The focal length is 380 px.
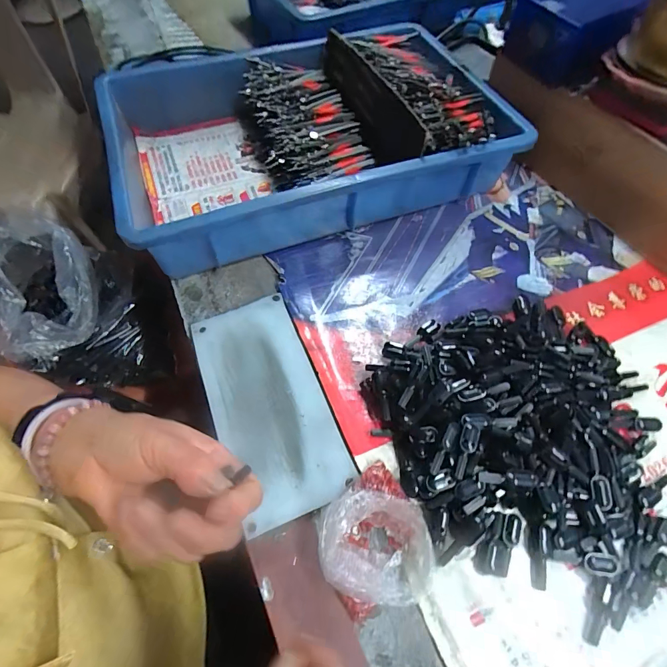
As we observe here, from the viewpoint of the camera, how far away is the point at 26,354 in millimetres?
412

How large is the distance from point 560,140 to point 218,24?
684 mm

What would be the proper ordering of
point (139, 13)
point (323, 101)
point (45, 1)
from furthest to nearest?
point (45, 1), point (139, 13), point (323, 101)

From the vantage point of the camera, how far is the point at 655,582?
0.27 metres

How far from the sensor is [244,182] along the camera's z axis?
48.0 cm

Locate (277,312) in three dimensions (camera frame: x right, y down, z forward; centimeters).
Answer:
(-5.5, -2.1, 37.4)

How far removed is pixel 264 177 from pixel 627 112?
39.6 cm

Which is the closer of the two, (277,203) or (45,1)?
(277,203)

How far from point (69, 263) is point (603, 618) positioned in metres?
0.60

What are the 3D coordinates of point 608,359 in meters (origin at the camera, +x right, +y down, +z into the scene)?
(0.251, 0.024, 0.347)

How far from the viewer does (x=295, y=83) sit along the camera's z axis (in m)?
0.48

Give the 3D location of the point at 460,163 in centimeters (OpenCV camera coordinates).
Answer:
(13.2, -17.6, 39.3)

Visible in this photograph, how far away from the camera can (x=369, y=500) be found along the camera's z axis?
0.862 ft

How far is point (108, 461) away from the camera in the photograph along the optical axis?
0.23 meters

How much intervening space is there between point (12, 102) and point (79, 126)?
7.85 inches

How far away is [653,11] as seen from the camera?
1.141 ft

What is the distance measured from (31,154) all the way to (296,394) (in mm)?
1141

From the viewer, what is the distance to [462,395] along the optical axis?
0.32 metres

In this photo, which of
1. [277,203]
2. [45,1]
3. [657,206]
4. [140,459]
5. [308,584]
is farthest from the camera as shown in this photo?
[45,1]

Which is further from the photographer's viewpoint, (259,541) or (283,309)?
(283,309)

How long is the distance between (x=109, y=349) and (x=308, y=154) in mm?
372

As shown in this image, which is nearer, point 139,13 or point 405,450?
point 405,450

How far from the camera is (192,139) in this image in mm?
520
